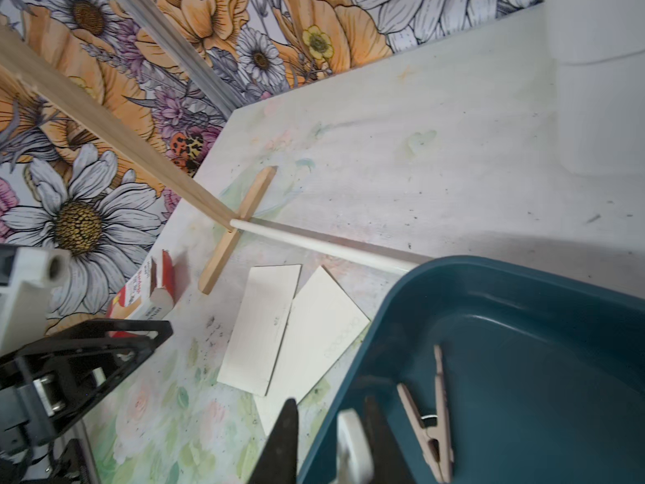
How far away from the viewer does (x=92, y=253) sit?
0.607 meters

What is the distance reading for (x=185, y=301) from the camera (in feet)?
1.528

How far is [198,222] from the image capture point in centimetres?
56.9

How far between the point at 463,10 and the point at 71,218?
77.5 cm

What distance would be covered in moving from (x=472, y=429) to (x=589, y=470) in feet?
0.189

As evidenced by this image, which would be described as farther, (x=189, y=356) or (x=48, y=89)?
(x=189, y=356)

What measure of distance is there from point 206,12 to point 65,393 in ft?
2.143

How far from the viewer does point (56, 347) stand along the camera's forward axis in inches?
8.22

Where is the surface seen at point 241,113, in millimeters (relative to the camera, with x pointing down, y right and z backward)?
(-300, -201, -713)

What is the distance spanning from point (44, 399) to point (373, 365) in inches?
9.34

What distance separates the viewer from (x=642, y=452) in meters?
0.136

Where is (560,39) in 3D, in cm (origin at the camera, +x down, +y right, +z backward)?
(-9.6, 12.2, -14.2)

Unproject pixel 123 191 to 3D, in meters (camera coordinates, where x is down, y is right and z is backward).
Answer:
(-0.104, -0.446, -0.638)

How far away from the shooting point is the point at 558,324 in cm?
16.3

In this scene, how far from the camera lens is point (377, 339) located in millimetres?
186

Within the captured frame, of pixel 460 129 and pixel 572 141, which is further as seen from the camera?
pixel 460 129

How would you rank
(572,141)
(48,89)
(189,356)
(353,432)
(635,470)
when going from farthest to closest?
(189,356)
(48,89)
(572,141)
(635,470)
(353,432)

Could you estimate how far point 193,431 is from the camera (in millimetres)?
326

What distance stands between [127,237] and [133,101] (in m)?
0.283

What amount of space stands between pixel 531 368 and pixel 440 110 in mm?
277

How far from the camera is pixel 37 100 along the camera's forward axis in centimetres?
53.1

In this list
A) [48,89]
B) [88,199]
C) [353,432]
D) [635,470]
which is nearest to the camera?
[353,432]

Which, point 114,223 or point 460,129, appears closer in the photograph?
point 460,129
